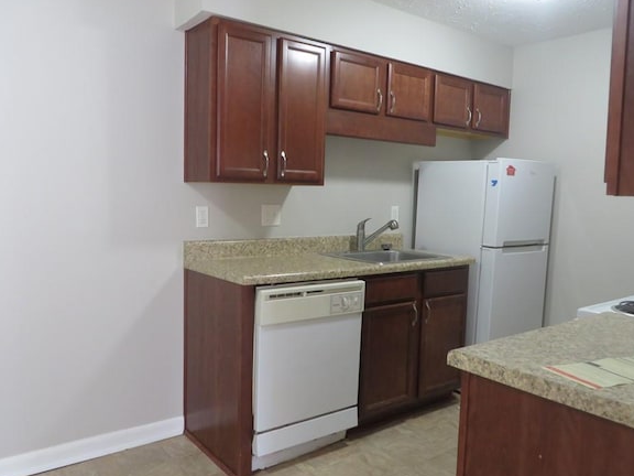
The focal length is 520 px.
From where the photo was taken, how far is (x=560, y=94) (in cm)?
358

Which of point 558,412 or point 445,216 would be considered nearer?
point 558,412

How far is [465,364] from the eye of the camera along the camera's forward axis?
1.20 metres

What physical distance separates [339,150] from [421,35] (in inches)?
33.8

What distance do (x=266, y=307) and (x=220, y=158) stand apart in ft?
2.44

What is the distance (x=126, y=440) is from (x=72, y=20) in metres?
2.00

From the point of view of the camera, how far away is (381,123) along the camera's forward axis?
10.1ft

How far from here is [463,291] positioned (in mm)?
3207

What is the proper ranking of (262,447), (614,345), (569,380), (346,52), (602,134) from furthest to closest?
(602,134), (346,52), (262,447), (614,345), (569,380)

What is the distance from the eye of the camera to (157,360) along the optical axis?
2.67 m

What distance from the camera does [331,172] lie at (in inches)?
129

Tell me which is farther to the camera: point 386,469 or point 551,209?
point 551,209

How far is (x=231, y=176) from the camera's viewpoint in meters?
2.47

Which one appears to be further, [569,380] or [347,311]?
[347,311]

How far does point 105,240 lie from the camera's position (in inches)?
96.2

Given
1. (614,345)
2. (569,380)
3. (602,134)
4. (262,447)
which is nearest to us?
(569,380)

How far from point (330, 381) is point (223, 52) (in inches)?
64.5

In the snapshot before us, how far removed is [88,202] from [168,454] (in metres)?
1.28

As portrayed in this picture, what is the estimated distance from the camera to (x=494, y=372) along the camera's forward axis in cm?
114

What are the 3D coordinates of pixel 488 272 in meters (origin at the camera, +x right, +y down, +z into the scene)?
(1.07, 0.22, 3.23)

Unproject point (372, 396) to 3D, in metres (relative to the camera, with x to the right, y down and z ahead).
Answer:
(0.29, 0.84, 2.75)

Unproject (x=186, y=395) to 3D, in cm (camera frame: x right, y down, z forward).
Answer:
(-70, 84, 275)

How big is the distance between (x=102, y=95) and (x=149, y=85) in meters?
0.23
